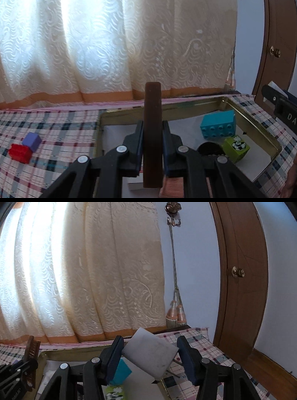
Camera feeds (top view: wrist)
Input: Next: the plaid bedspread at pixel <58, 127> or the brown bar at pixel <153, 131>, which is closer to the camera?
A) the plaid bedspread B) the brown bar
Output: B)
Input: Judging by the image, how wide do you think the brown bar at pixel <153, 131> is?
A) 3.1 centimeters B) 1.4 centimeters C) 6.7 centimeters
Output: B)
